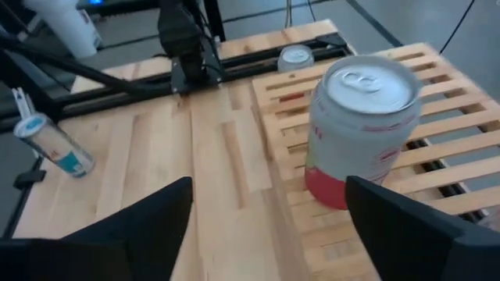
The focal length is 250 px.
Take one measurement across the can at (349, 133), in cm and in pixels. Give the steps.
Actual size ≈ 13.0 cm
Endpoints: (313, 195), (393, 61)
Size in pixels = √((393 − 313)² + (195 − 61)²) = 156 px
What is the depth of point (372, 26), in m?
2.232
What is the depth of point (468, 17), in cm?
215.6
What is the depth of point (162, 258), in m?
0.077
